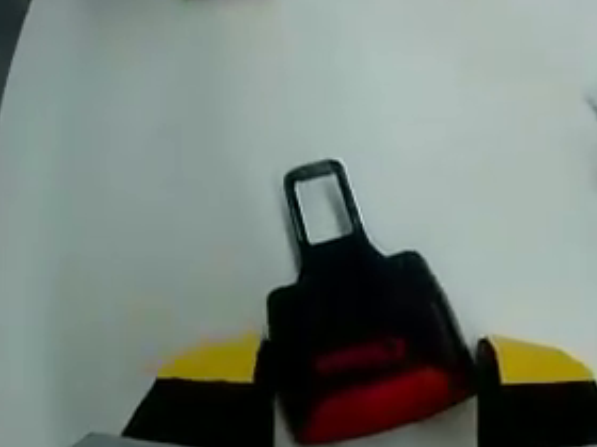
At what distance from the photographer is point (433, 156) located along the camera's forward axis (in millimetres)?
163

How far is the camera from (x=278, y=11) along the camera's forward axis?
21.5cm

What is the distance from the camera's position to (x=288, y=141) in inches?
6.96

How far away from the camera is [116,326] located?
155mm

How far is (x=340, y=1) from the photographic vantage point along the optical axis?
21.1cm

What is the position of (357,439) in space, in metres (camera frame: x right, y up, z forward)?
(0.016, -0.067, 0.127)

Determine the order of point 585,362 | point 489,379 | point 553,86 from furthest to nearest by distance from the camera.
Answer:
point 553,86
point 585,362
point 489,379

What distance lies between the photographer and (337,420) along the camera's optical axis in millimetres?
110

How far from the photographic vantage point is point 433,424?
124 millimetres

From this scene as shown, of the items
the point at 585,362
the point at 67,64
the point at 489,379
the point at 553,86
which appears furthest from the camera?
the point at 67,64

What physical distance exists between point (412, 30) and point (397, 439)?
17.4cm

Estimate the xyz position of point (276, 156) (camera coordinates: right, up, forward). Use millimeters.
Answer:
(-9, 26, 175)

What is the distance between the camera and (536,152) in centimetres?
15.5

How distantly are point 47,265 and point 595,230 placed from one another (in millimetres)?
216

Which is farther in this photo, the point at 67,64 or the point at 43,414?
the point at 67,64

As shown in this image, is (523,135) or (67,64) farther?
(67,64)

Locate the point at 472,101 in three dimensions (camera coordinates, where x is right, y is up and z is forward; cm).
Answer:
(7.1, 4.9, 17.0)

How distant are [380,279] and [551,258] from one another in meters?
0.063

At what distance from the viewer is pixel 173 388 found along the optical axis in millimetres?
91

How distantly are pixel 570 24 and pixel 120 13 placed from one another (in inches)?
10.18

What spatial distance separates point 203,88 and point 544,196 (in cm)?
15.3

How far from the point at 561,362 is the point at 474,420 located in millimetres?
44

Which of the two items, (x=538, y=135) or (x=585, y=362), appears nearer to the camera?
(x=585, y=362)
